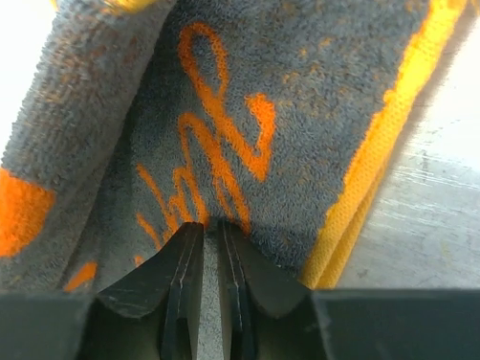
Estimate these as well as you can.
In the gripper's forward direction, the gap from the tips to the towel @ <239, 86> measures 11 millimeters.
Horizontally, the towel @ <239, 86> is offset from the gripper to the right.
